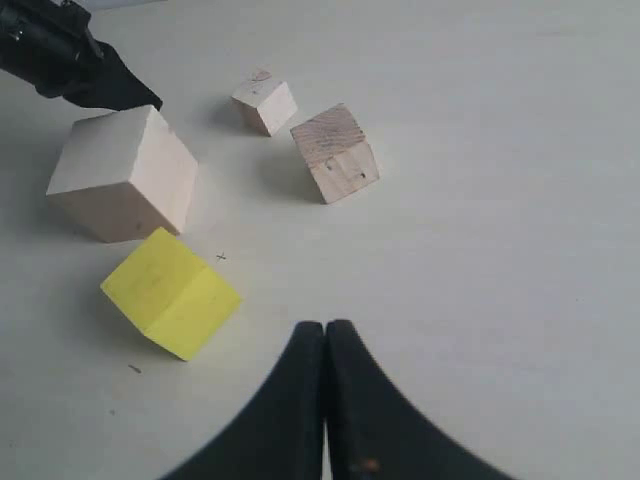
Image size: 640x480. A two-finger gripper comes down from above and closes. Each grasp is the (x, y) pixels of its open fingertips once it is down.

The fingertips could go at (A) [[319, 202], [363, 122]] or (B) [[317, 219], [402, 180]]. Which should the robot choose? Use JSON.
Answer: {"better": "A", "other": "misses"}

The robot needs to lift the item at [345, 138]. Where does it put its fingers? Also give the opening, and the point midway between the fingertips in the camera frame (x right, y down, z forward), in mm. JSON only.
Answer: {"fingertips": [[298, 178], [375, 139]], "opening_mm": 71, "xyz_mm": [16, -51, 403]}

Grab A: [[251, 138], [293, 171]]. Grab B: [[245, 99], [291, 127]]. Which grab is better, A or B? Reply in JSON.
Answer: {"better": "B", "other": "slips"}

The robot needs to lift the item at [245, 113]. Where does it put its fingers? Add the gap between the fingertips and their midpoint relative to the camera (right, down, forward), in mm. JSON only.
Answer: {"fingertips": [[248, 140], [291, 84]], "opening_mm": 77, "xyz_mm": [-46, -107, 480]}

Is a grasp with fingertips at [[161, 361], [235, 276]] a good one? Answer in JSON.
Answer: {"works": true}

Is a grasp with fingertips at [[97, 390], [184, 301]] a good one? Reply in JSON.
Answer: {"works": false, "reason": "finger_hits_object"}

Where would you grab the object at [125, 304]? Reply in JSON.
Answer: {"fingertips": [[133, 349], [212, 245]]}

